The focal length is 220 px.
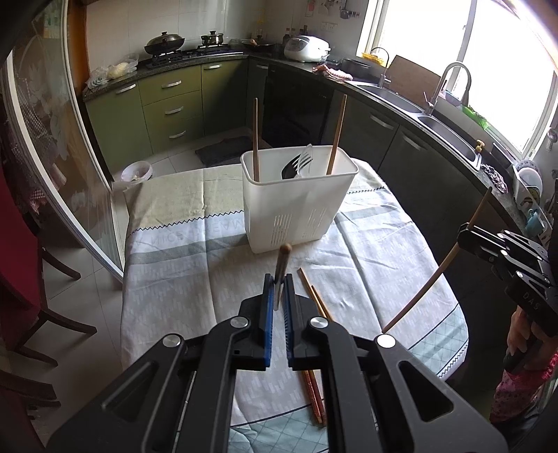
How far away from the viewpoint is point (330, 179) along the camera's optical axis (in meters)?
0.247

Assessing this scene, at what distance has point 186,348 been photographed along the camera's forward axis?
6.6cm

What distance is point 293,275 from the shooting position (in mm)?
336

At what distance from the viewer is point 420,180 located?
78.7 cm

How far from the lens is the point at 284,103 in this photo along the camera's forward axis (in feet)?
4.162

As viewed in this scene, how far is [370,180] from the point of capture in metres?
0.508

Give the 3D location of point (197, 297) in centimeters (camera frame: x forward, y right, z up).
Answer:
(29.4, -11.8, -10.2)

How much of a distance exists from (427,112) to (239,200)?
3.993ft

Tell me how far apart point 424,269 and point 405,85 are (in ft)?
4.194

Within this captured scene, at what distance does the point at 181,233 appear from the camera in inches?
13.98

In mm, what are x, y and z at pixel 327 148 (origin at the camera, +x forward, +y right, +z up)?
(286, 72, 113)

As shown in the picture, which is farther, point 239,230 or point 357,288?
point 239,230

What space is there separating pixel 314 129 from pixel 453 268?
1.096 m

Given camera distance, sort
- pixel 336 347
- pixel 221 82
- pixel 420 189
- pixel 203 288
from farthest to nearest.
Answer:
pixel 221 82 > pixel 420 189 > pixel 203 288 > pixel 336 347

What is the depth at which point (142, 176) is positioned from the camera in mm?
1158

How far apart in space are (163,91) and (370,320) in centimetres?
168.4

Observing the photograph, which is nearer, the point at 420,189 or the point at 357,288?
the point at 357,288

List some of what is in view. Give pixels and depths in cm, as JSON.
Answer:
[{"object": "table", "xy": [181, 265], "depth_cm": 32.1}, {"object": "white caddy", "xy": [297, 209], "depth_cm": 28.0}]
